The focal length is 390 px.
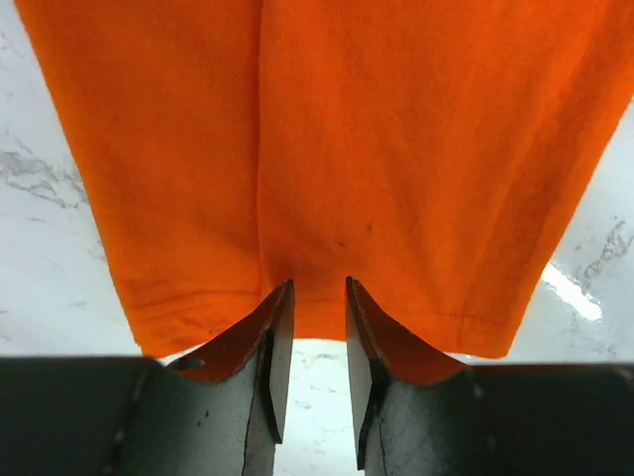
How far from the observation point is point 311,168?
140 millimetres

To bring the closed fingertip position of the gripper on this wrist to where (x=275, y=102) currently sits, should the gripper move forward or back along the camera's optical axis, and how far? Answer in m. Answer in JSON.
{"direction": "back", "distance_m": 0.022}

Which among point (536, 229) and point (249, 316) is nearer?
point (249, 316)

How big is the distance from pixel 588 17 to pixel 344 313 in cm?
14.0

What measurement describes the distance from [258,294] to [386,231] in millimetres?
66

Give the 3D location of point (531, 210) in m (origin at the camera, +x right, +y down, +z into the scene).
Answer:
(0.079, -0.011, 0.146)

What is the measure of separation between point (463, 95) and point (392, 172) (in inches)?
1.35

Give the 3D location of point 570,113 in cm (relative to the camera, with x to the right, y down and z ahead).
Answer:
(8.2, -4.2, 12.7)

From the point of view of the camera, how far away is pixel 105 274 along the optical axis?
18.1cm

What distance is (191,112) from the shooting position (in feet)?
0.440

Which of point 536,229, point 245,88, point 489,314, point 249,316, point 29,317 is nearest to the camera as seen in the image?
point 249,316

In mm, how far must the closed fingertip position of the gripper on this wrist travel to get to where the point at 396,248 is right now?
37

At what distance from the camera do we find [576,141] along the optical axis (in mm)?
131

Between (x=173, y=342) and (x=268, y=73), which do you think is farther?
(x=173, y=342)

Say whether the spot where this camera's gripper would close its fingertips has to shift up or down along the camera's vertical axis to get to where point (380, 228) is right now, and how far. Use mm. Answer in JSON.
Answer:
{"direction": "up", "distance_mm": 23}

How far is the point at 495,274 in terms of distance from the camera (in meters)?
0.164

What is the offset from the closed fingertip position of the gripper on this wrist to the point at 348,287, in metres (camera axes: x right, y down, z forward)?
(0.011, 0.000, 0.000)

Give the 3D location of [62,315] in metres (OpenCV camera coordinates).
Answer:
(-0.135, 0.040, 0.199)

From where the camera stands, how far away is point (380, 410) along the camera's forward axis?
0.066 meters

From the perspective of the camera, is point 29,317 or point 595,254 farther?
point 29,317

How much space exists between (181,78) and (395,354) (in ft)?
0.357

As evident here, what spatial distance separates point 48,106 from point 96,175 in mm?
27

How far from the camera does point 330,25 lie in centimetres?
11.4

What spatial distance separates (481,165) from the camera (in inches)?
5.51

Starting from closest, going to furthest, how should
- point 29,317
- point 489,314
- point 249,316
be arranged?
point 249,316 < point 489,314 < point 29,317

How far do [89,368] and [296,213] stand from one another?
11.9 cm

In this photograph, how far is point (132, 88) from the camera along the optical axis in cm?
12.9
